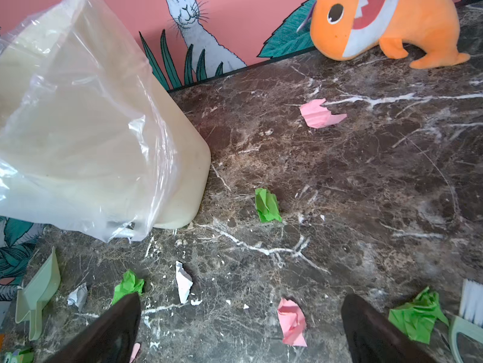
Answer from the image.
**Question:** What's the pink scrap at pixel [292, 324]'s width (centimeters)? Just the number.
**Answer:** 3.3

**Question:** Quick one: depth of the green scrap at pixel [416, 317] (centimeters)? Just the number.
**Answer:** 21.2

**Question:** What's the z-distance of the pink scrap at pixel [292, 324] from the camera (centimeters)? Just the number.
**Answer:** 25.9

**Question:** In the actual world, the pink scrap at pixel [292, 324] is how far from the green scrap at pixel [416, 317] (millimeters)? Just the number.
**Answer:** 132

